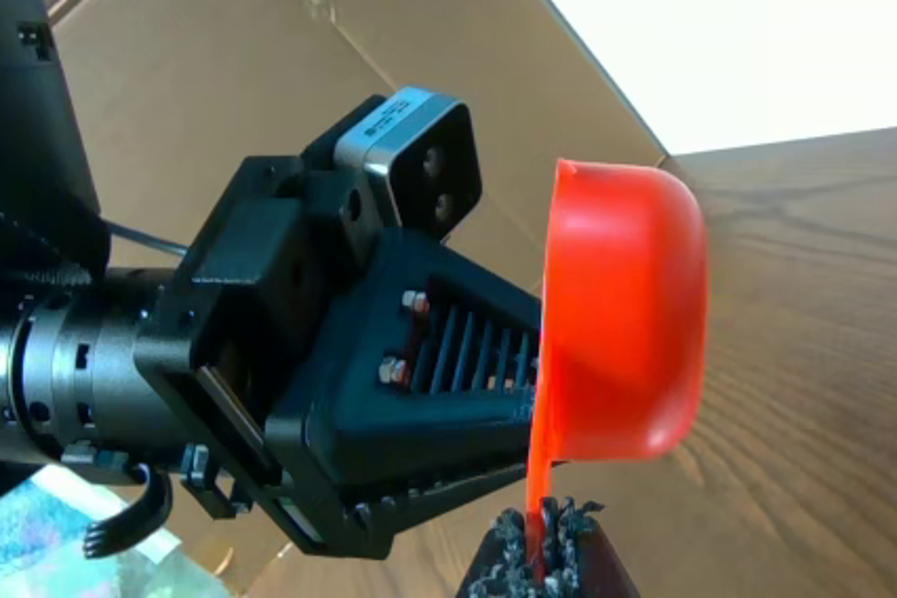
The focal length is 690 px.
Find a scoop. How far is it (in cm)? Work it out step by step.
Pixel: (626, 251)
Endpoints: (540, 345), (702, 359)
Apparent span = √((702 - 540)² + (359 - 345)²) = 163 px
Physical span ≈ 2.6 cm
Distance = focal length · physical span / apparent span = 690 · 2.6 / 163 = 11.0 cm
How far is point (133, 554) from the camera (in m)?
0.856
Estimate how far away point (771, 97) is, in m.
0.686
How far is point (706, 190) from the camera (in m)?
0.772
